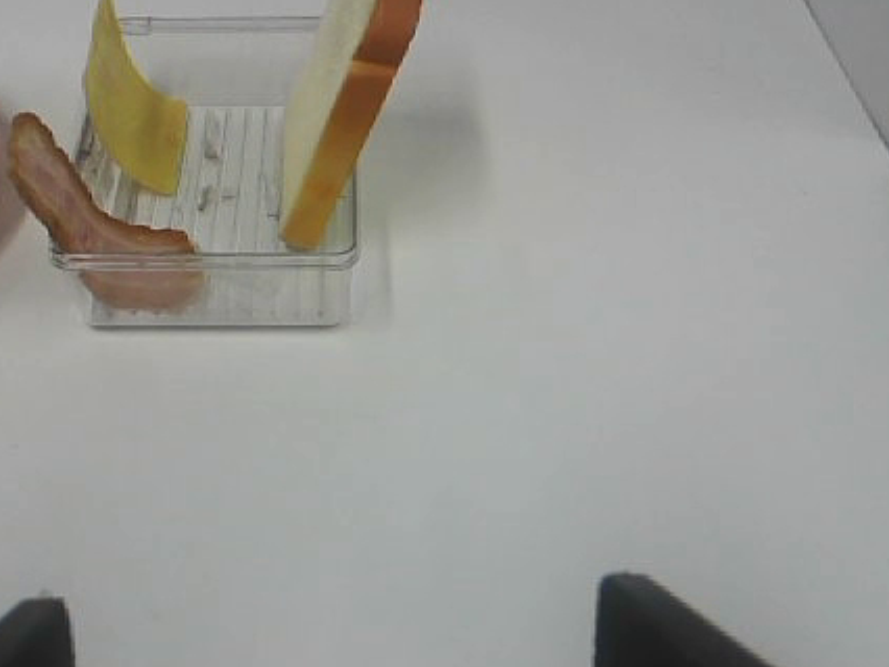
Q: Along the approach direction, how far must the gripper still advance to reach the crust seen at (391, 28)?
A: 31.7 centimeters.
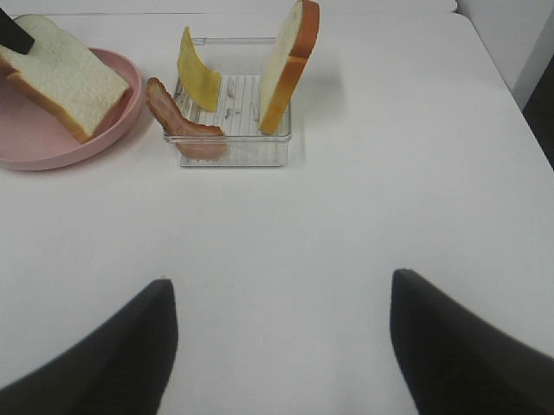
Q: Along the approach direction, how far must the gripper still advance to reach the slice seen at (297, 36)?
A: 32.3 centimeters.
